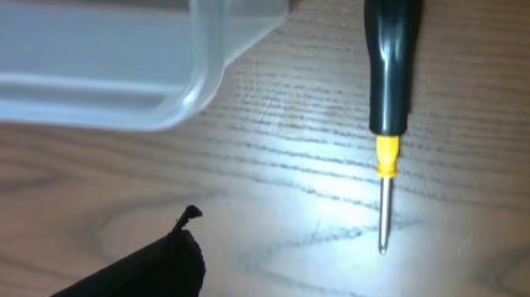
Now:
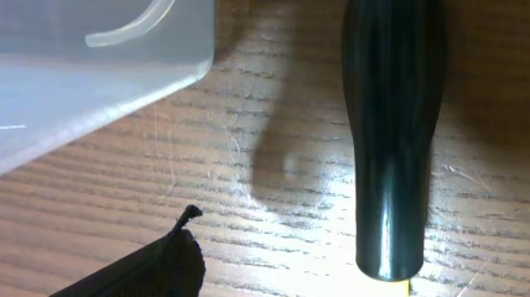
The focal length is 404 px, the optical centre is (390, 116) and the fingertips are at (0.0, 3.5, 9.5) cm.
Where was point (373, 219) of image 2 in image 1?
[379, 96]
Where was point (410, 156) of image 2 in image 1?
[401, 66]
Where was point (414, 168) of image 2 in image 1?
[403, 73]
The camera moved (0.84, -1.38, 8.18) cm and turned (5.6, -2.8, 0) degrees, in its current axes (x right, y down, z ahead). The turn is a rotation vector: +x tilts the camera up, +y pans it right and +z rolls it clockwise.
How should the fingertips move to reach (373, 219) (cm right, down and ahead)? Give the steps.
In image 1: (379, 96)
Lens distortion: small
Without the rotation = (379, 96) rotated by (-5.6, 2.8, 0) degrees = (399, 136)
Shift in y = 136 - 219 = -83 px
Pixels from centre = 136 - 116 = 20 px
Depth = (focal length * move down - pixels from centre * move ahead) / shift = (404 * (-1.38) - 20 * 8.18) / (-83) = (-557.52 - 163.6) / (-83) = -721.12 / (-83) = 8.7 cm
Right of the camera = (x - centre x) * depth / focal length = (373 - 390) * 8.7 / 404 = -0.4 cm
Down from the camera = (y - centre y) * depth / focal length = (219 - 116) * 8.7 / 404 = 2.2 cm
From the fingertips = (right, down, depth) - fingertips = (-0.4, 2.2, 8.7) - (0.0, 3.5, 9.5) = (-0.4, -1.3, -0.8) cm
Between the fingers? maybe
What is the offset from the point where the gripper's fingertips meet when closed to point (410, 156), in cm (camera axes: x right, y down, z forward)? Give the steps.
In image 1: (401, 66)
Lens distortion: small
Without the rotation = (401, 66) rotated by (-5.6, 2.8, 0) degrees = (421, 106)
Shift in y = 106 - 156 = -50 px
Pixels from centre = 106 - 116 = -10 px
Depth = (focal length * move down - pixels from centre * move ahead) / shift = (404 * (-1.38) - (-10) * 8.18) / (-50) = (-557.52 - (-81.8)) / (-50) = -475.72 / (-50) = 9.5 cm
Right of the camera = (x - centre x) * depth / focal length = (410 - 390) * 9.5 / 404 = 0.5 cm
Down from the camera = (y - centre y) * depth / focal length = (156 - 116) * 9.5 / 404 = 0.9 cm
From the fingertips = (right, down, depth) - fingertips = (0.5, 0.9, 9.5) - (0.0, 3.5, 9.5) = (0.5, -2.6, 0.0) cm
Between the fingers? no
